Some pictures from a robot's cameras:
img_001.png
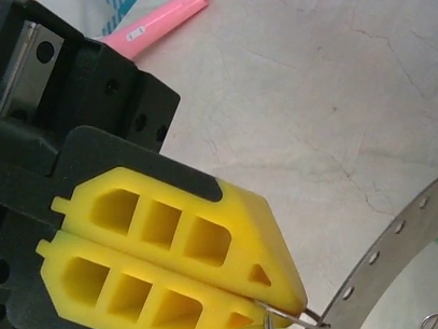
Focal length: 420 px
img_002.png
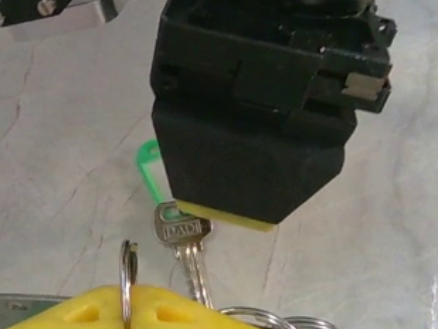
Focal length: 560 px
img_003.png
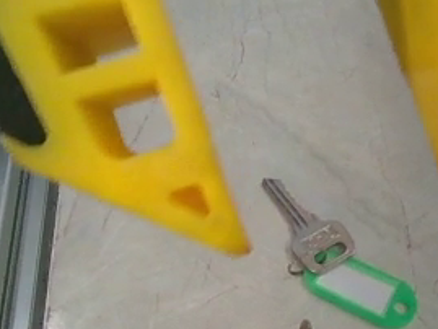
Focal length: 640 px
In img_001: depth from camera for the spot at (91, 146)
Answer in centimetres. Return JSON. {"estimate_cm": 10.7}
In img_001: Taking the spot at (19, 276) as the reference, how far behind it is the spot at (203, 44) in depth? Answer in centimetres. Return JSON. {"estimate_cm": 32.9}
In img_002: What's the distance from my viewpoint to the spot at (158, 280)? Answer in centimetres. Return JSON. {"estimate_cm": 24.2}
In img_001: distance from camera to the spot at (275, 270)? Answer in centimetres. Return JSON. {"estimate_cm": 10.2}
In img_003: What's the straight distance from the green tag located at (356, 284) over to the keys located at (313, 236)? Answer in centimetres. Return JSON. {"estimate_cm": 2.7}
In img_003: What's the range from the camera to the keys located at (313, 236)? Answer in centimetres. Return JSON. {"estimate_cm": 26.7}
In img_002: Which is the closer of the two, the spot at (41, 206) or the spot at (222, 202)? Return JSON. {"estimate": "spot at (222, 202)"}
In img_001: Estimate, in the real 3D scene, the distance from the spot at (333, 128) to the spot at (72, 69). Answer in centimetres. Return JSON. {"estimate_cm": 20.0}
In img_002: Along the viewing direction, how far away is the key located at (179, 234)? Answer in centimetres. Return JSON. {"estimate_cm": 25.0}
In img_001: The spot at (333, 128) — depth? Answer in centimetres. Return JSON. {"estimate_cm": 29.3}
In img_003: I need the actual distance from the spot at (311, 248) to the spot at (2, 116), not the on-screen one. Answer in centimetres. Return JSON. {"estimate_cm": 19.3}
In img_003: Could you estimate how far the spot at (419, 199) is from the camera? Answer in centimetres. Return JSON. {"estimate_cm": 27.7}
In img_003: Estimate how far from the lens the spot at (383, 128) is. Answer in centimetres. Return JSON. {"estimate_cm": 30.2}
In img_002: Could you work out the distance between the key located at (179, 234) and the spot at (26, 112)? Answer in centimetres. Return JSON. {"estimate_cm": 10.5}
